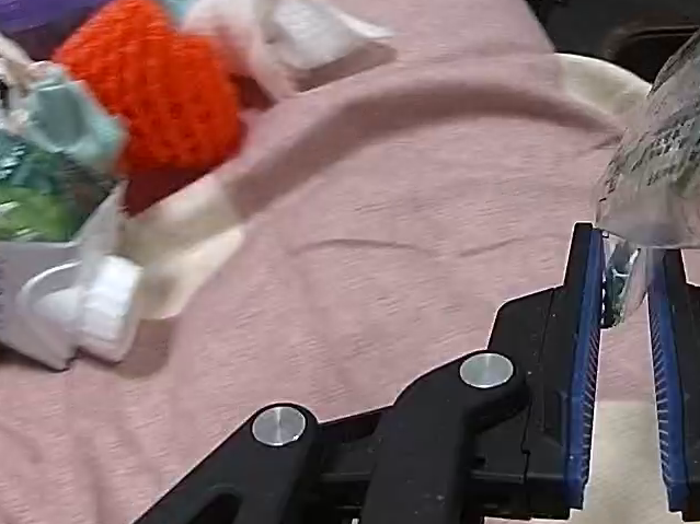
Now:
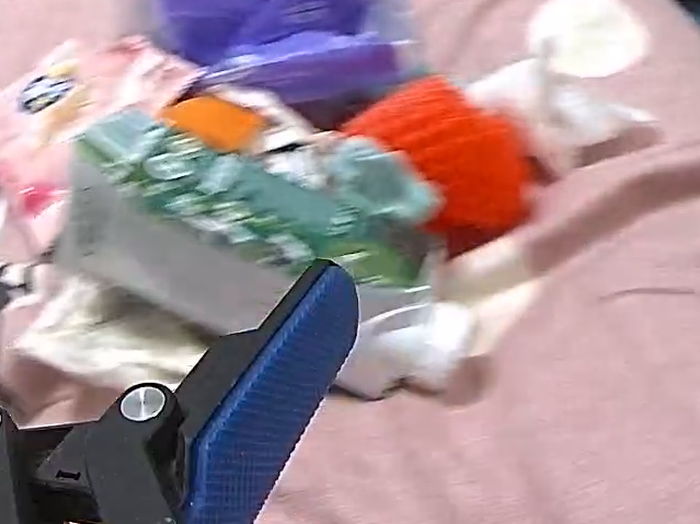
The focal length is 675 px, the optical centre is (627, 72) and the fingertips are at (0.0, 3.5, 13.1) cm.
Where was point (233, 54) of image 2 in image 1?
out of view
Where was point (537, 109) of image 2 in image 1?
[255, 26]
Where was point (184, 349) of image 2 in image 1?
out of view
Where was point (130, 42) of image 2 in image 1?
out of view
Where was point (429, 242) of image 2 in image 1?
[112, 185]
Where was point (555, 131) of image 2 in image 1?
[277, 50]
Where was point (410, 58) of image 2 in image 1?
out of view
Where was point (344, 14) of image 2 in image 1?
out of view
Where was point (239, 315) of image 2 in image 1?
out of view
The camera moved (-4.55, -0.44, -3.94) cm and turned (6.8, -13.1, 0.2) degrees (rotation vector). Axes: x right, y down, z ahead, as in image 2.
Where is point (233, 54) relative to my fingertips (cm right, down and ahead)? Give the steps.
Same point in image 1: out of view, so can't triangulate
Depth by eye ≈ 26.4 cm
Right of the camera ≈ -17.5 cm
Down from the camera ≈ -0.8 cm
From the fingertips = (right, down, depth) - fingertips = (-17.5, -0.8, 26.4) - (0.0, 3.5, 13.1) = (-17.5, -4.3, 13.3) cm
Between the fingers? no
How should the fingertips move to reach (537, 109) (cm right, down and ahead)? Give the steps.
Same point in image 1: (255, 26)
Lens distortion: too large to triangulate
Depth by eye ≈ 29.1 cm
Right of the camera = (x - centre x) * depth / focal length = (537 - 627) * 29.1 / 675 = -3.9 cm
Down from the camera = (y - centre y) * depth / focal length = (109 - 72) * 29.1 / 675 = 1.6 cm
From the fingertips = (right, down, depth) - fingertips = (-3.9, 1.6, 29.1) - (0.0, 3.5, 13.1) = (-3.9, -1.9, 16.0) cm
Between the fingers? no
